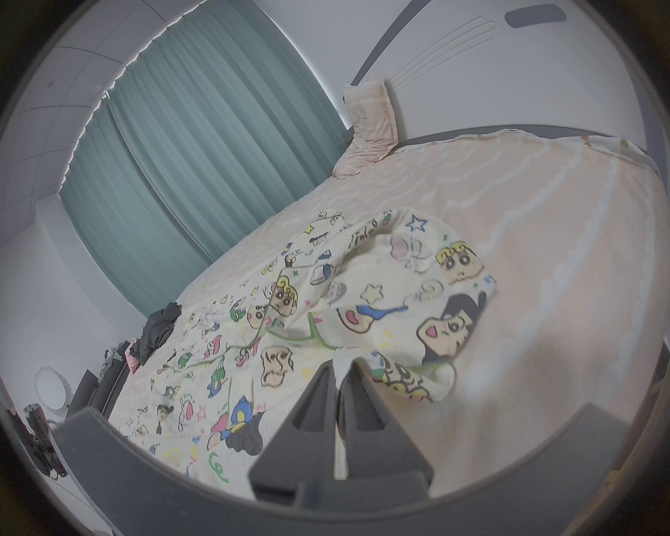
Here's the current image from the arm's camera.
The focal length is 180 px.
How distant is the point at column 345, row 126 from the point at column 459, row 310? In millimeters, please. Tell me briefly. Estimated: 1716 millimetres.
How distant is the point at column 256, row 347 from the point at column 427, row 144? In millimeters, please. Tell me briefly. Estimated: 782 millimetres.
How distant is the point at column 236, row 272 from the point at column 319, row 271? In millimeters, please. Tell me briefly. Estimated: 449 millimetres.
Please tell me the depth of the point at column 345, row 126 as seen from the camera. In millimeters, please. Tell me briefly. Depth: 1296 millimetres.
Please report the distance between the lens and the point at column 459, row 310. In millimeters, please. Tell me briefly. 103 millimetres or so.
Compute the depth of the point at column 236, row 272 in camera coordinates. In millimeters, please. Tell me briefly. 548 millimetres, roughly.
